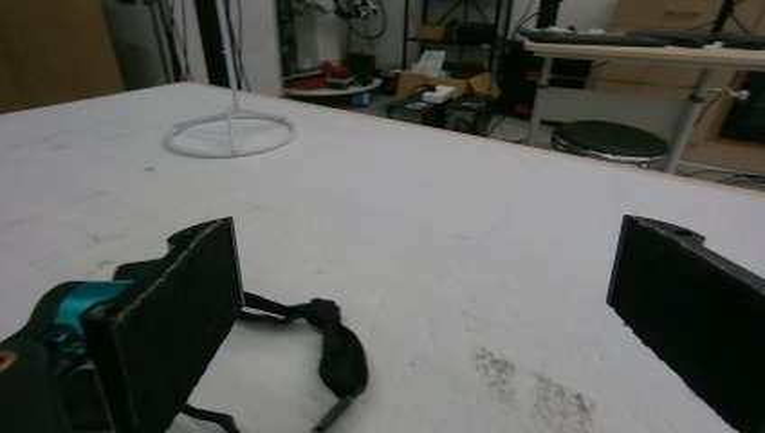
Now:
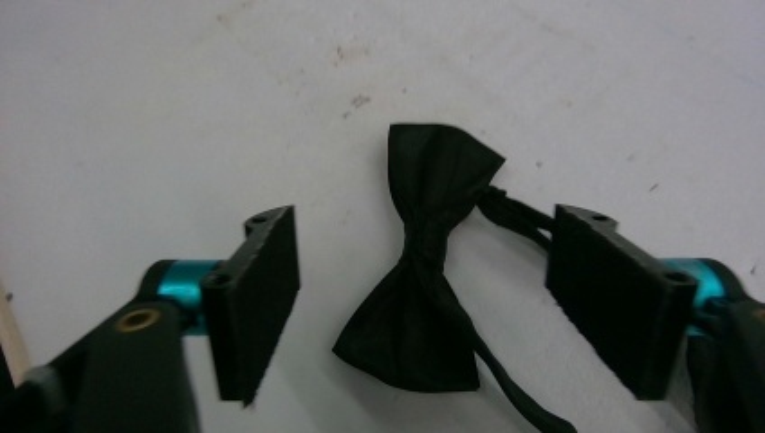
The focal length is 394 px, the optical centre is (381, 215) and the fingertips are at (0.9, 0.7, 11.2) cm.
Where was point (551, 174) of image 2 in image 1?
[250, 278]
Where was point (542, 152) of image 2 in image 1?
[246, 268]
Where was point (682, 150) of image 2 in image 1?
[338, 251]
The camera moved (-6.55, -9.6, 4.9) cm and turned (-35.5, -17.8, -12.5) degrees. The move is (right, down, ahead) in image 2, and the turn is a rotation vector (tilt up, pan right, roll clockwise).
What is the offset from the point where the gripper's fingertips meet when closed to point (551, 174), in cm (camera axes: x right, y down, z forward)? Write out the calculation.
Match in image 1: (250, 278)
Lens distortion: small
Corrected for the turn = (250, 278) rotated by (35.5, 17.8, 12.5) degrees = (390, 3)
Disparity in y = 3 - 174 = -171 px
Pixels from centre = 3 - 215 = -212 px
Depth = (focal length * move down - pixels from centre * move ahead) / disparity = (394 * (-9.6) - (-212) * 4.9) / (-171) = (-3782.4 - (-1038.8)) / (-171) = -2743.6 / (-171) = 16.0 cm
Right of the camera = (x - centre x) * depth / focal length = (551 - 381) * 16.0 / 394 = 6.9 cm
Down from the camera = (y - centre y) * depth / focal length = (174 - 215) * 16.0 / 394 = -1.7 cm
From the fingertips = (right, down, depth) - fingertips = (6.9, -1.7, 16.0) - (0.9, 0.7, 11.2) = (6.0, -2.4, 4.8) cm
Is that point where the fingertips would close? no
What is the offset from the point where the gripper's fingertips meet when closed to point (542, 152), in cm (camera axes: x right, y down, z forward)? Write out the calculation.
Match in image 1: (246, 268)
Lens distortion: small
Corrected for the turn = (246, 268) rotated by (35.5, 17.8, 12.5) degrees = (387, -9)
Disparity in y = -9 - 152 = -161 px
Pixels from centre = -9 - 215 = -224 px
Depth = (focal length * move down - pixels from centre * move ahead) / disparity = (394 * (-9.6) - (-224) * 4.9) / (-161) = (-3782.4 - (-1097.6)) / (-161) = -2684.8 / (-161) = 16.7 cm
Right of the camera = (x - centre x) * depth / focal length = (542 - 381) * 16.7 / 394 = 6.8 cm
Down from the camera = (y - centre y) * depth / focal length = (152 - 215) * 16.7 / 394 = -2.7 cm
From the fingertips = (right, down, depth) - fingertips = (6.8, -2.7, 16.7) - (0.9, 0.7, 11.2) = (5.9, -3.4, 5.5) cm
Is that point where the fingertips would close? no
